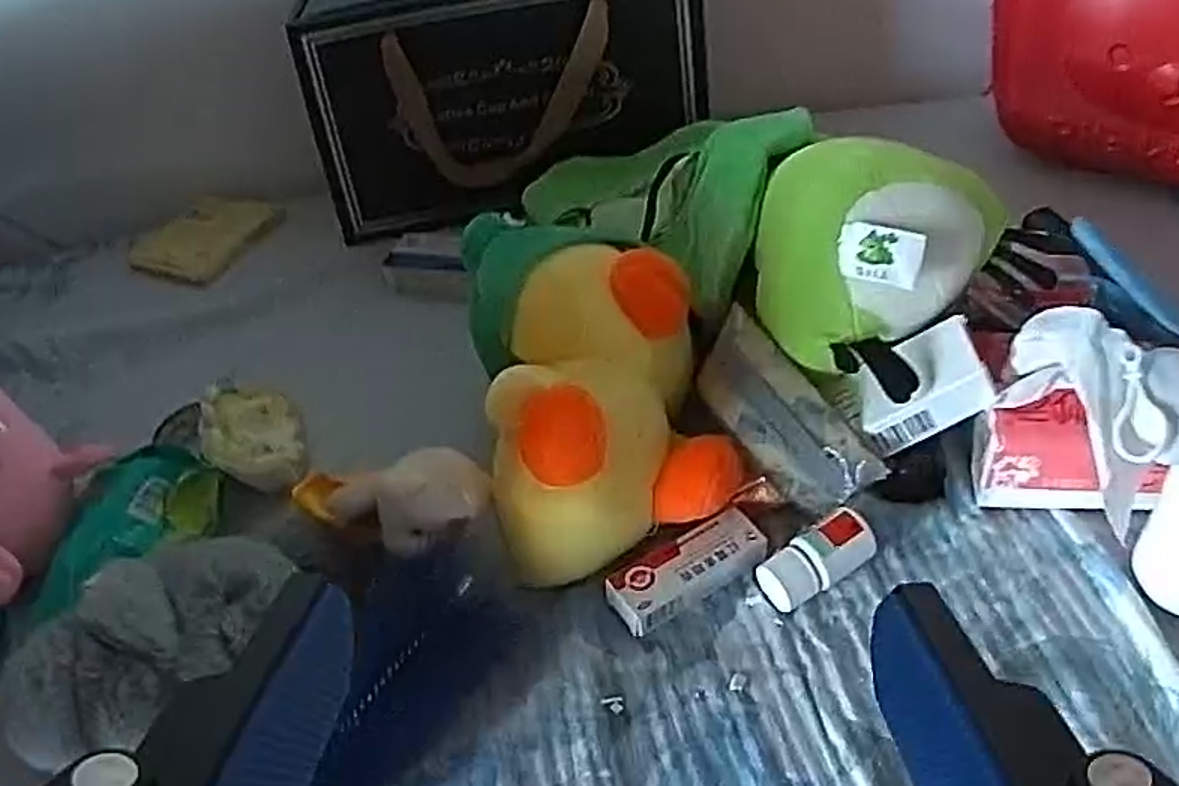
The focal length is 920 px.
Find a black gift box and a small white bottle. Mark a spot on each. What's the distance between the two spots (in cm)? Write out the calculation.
Black gift box: pixel (498, 95), depth ≈ 61.1 cm
Small white bottle: pixel (807, 557), depth ≈ 39.1 cm
Offset in the image plane ≈ 31.1 cm
Depth offset = 61.1 - 39.1 = 22.0 cm
Straight-line distance = √(offset in the image plane² + depth offset²) = √(31.1² + 22.0²) = 38.1 cm
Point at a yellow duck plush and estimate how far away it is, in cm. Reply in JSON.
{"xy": [588, 431], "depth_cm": 38.5}
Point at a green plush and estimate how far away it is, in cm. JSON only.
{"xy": [843, 236], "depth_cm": 39.3}
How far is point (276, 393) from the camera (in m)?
0.530
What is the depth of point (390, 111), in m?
0.610
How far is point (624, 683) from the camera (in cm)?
37.8
